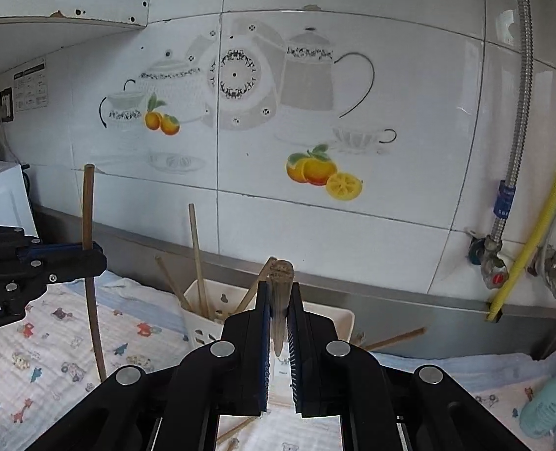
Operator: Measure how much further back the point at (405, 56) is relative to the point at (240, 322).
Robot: It's 19.1 cm farther away.
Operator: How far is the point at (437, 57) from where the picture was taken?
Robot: The camera is 27.3 cm from the point at (437, 57).
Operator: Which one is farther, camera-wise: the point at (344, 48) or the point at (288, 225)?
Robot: The point at (288, 225), by depth.
